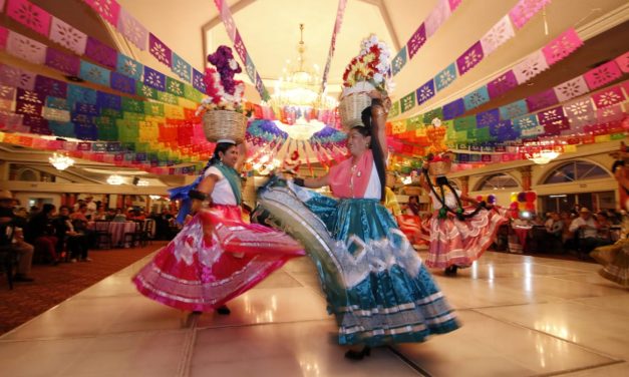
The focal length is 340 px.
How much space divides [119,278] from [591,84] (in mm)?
5292

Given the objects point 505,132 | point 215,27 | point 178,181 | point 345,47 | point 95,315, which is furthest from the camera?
point 178,181

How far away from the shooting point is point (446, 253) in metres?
3.97

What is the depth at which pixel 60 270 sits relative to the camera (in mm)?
4992

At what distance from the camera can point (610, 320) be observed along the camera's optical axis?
2248mm

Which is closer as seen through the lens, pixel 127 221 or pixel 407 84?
pixel 407 84

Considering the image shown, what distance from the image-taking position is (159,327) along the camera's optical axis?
213 centimetres

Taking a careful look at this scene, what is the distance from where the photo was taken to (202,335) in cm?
196

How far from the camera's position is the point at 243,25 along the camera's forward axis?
6.57 m

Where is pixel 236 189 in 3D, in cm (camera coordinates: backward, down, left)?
(-245, 0, 56)

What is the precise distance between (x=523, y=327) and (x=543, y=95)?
2601 millimetres

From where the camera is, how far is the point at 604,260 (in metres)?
3.49

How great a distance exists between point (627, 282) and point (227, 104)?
154 inches

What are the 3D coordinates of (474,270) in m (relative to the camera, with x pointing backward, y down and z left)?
(-4.52, 1.08, -2.10)

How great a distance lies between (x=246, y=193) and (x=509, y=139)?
12.9 ft

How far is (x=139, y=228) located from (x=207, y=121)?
8.82 m

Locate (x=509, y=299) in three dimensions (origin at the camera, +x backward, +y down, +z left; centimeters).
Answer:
(-281, 91, -160)

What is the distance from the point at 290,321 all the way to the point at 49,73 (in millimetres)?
7462

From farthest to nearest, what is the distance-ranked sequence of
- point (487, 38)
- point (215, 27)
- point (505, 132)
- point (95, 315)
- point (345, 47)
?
point (345, 47)
point (215, 27)
point (505, 132)
point (487, 38)
point (95, 315)

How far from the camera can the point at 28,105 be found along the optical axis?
3107mm

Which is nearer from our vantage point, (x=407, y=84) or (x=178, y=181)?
(x=407, y=84)

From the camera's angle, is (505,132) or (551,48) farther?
(505,132)

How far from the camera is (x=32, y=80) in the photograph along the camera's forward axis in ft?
9.20
